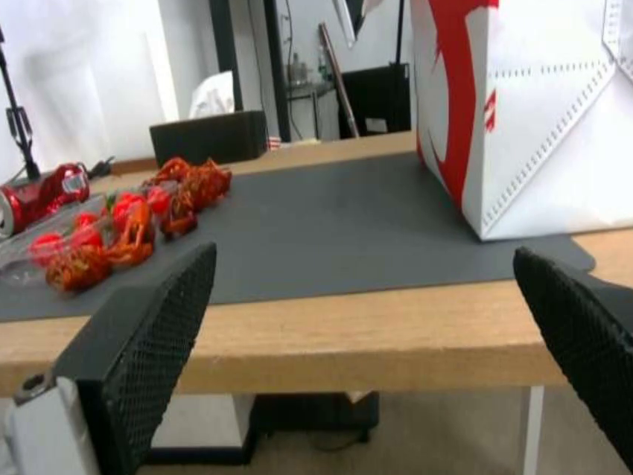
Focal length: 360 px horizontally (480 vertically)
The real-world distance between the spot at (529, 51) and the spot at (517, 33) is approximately 0.013m.
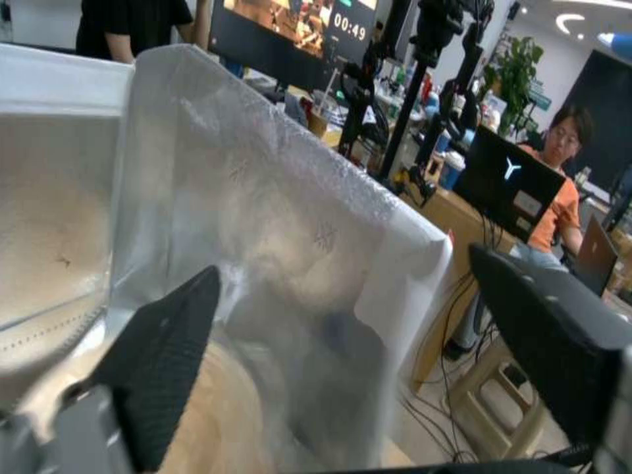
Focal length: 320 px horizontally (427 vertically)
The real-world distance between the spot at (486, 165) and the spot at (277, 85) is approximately 0.876m.
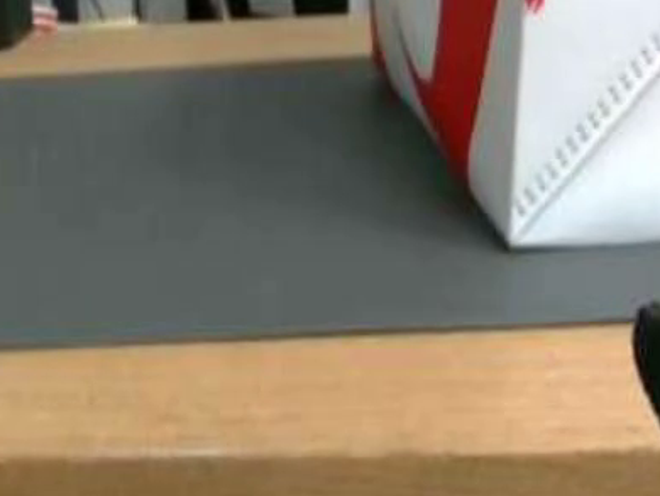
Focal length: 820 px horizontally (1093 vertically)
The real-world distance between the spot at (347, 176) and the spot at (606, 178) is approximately 0.123m.
